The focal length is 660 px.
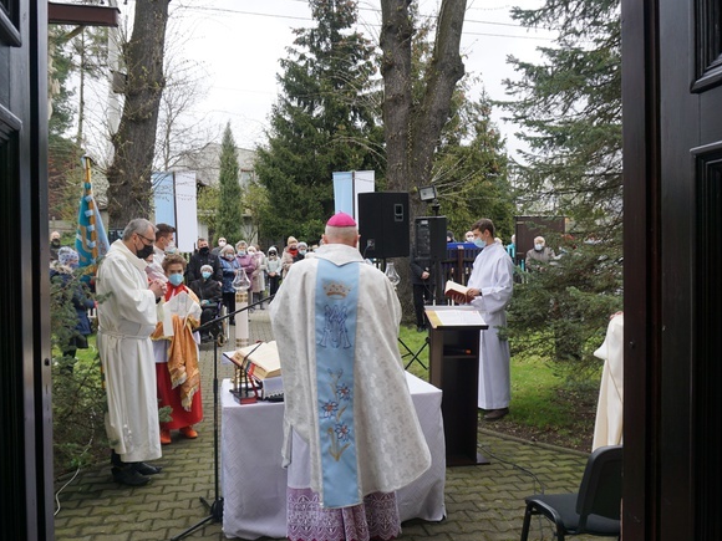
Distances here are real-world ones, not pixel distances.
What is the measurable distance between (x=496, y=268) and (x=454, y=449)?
232cm

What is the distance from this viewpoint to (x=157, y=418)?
5.46 metres

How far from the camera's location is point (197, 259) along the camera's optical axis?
13.4m

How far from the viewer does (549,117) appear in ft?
22.9

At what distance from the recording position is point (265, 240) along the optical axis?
34595mm

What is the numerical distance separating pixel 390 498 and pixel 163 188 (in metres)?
11.2

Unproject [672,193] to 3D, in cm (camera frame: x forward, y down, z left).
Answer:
(124, -14, -58)

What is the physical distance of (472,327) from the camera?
19.4ft

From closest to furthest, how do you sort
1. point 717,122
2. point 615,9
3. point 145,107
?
point 717,122
point 615,9
point 145,107

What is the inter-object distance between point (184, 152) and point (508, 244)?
11.9 meters

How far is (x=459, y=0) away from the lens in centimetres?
1162

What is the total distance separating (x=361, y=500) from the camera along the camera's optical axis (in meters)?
3.82

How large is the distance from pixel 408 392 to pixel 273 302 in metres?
1.01

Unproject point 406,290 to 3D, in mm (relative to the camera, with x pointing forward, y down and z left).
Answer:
(14196, 430, -975)

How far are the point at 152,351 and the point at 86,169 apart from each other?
1.71 meters

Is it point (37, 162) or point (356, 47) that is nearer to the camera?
point (37, 162)

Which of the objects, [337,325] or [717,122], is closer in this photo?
[717,122]

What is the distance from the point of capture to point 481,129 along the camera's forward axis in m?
26.7

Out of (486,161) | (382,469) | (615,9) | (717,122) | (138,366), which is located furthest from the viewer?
(486,161)

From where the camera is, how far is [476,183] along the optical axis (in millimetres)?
22249

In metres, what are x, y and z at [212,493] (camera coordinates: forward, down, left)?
(5.16, 1.76, 1.18)

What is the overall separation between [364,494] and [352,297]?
1170mm

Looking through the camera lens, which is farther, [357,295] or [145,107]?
[145,107]
